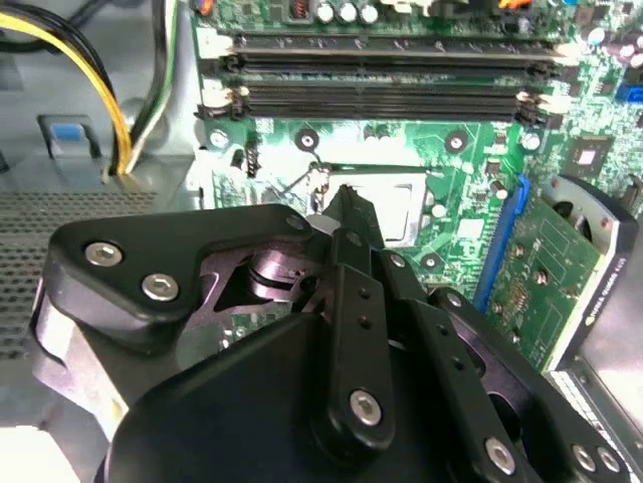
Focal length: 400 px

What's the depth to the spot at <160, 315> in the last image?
about 6.7 centimetres
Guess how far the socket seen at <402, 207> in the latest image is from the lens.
about 21.5 centimetres
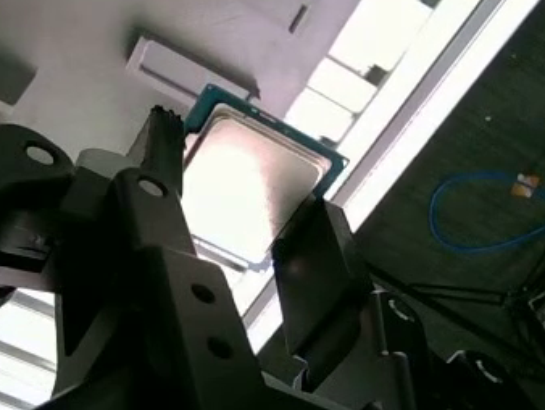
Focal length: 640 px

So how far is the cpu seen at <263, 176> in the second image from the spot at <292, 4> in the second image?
about 13.4 centimetres
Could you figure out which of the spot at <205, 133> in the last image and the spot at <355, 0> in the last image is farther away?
the spot at <355, 0> in the last image
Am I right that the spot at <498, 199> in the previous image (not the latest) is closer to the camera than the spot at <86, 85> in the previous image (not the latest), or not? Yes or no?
no
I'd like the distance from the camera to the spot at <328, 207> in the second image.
about 15.4 centimetres
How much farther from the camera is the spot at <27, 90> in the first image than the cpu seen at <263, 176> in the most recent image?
3.4 centimetres
